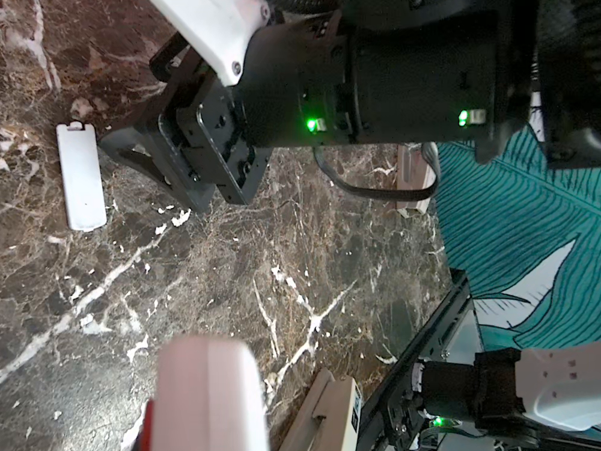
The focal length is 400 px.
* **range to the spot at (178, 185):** 211 millimeters.
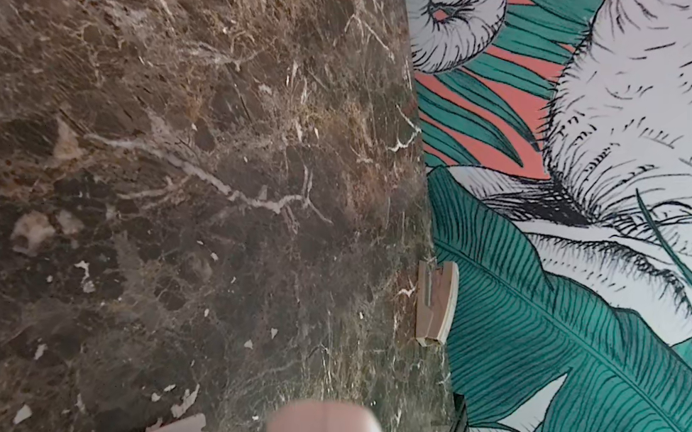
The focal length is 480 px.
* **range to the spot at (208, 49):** 273 millimeters.
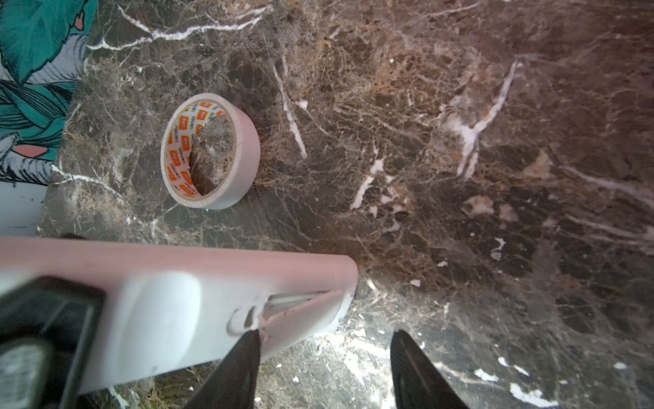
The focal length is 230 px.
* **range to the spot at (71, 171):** 302 millimeters.
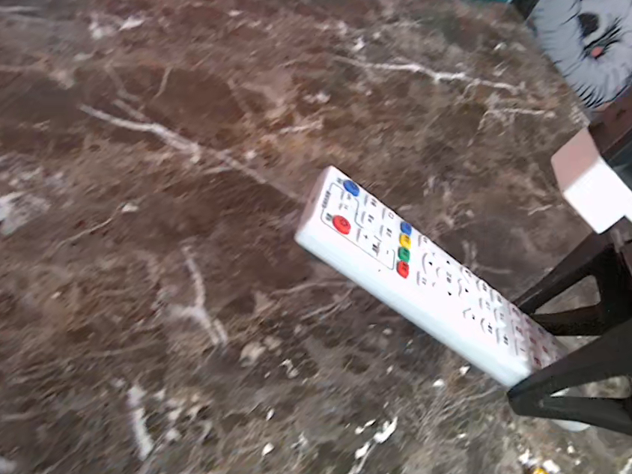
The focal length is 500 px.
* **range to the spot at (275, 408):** 334 millimeters.
